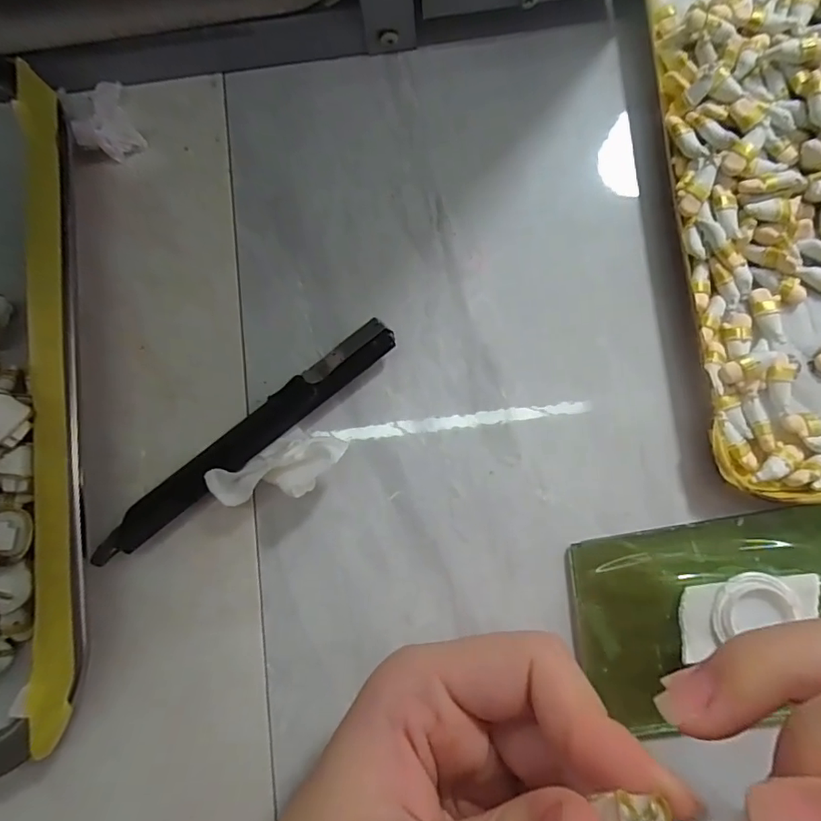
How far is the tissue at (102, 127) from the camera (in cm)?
21.1
